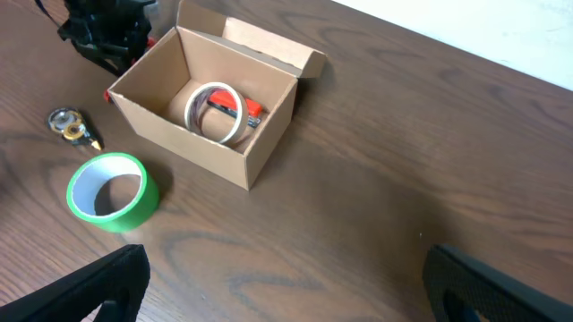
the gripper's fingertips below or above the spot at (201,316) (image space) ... Above
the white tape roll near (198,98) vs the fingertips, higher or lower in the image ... Higher
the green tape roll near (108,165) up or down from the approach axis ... Down
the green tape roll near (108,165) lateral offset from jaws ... Left 226 mm
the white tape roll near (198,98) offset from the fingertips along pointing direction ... 347 mm
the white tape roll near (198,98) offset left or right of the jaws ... Left 127 mm
